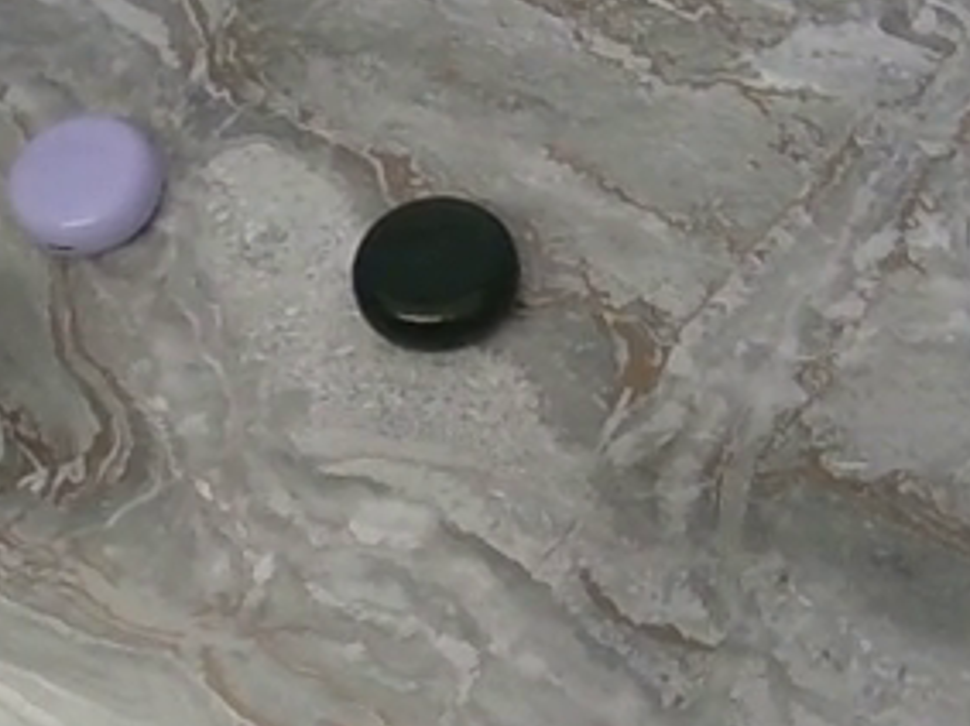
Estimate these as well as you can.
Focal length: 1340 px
**Question:** Moving the lilac disc @ x=83, y=186 toward the black disc @ x=433, y=261: is that a move to the left or to the right in this view? Format: JSON
**Answer:** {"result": "right"}

**Question:** Is the lilac disc @ x=83, y=186 slimmer than 8.6 cm? Format: JSON
**Answer:** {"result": true}

**Question:** Robot gripper fingers open to 7.9 cm: is the black disc @ x=433, y=261 narrow enough to fit between them? Format: JSON
**Answer:** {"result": true}

